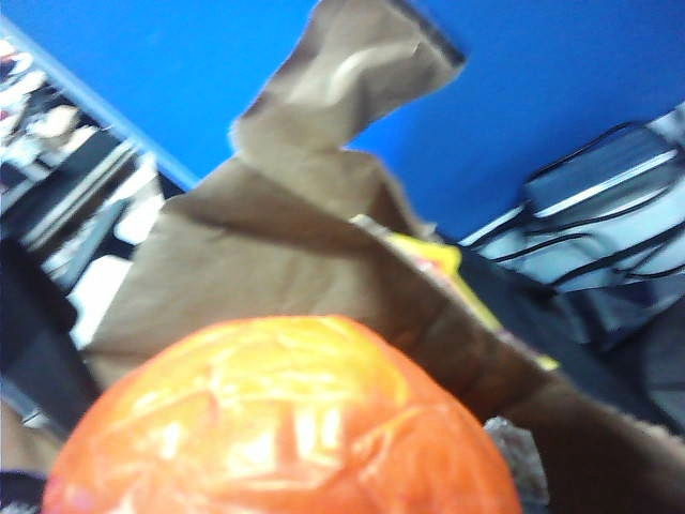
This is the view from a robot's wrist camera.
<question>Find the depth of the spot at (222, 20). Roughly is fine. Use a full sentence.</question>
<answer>The camera sees the spot at (222, 20) at a depth of 12 inches.</answer>
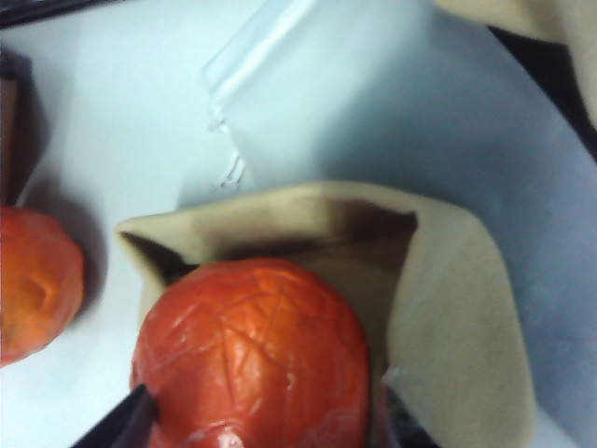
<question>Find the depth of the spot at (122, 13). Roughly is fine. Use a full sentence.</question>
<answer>The camera sees the spot at (122, 13) at a depth of 9 inches.</answer>
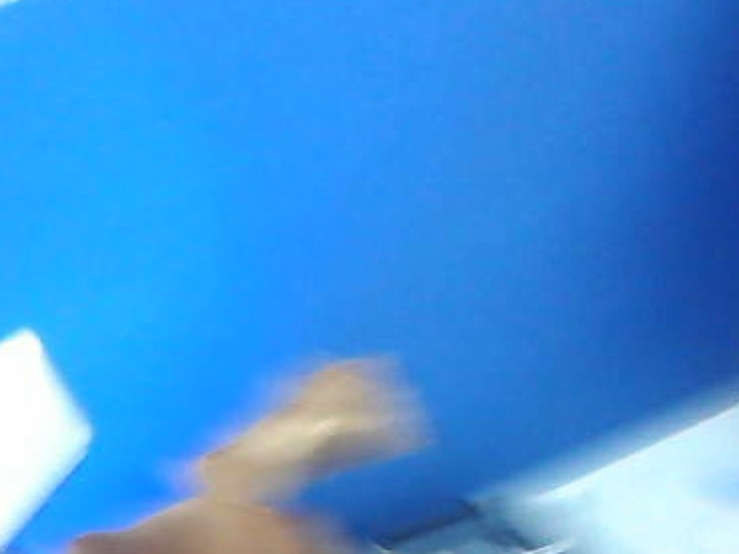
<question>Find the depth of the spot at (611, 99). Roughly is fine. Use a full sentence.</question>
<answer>The camera sees the spot at (611, 99) at a depth of 20 inches.</answer>
